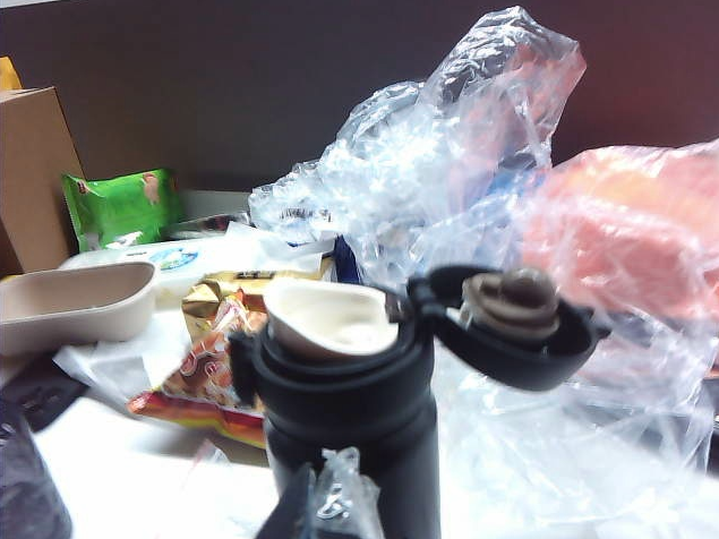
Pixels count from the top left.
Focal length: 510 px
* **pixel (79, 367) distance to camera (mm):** 481
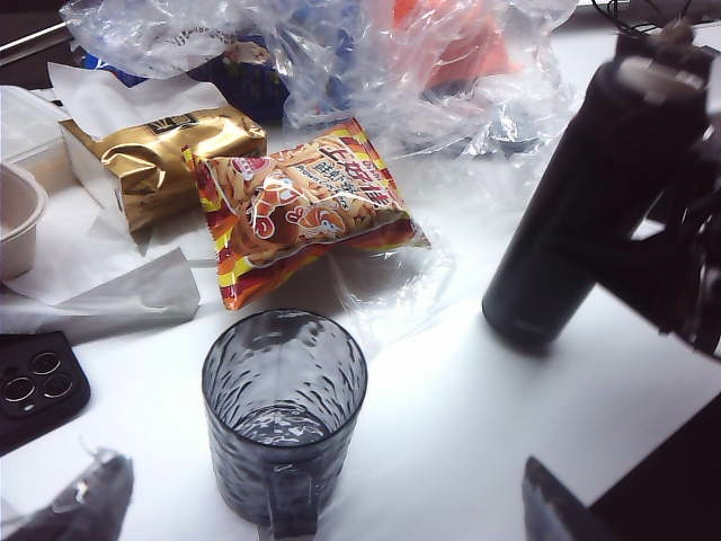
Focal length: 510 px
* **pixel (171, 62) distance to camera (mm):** 452
